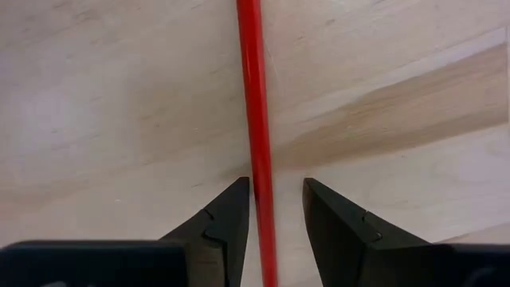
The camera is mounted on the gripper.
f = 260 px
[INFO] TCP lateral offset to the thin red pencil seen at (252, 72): 0.5 in left
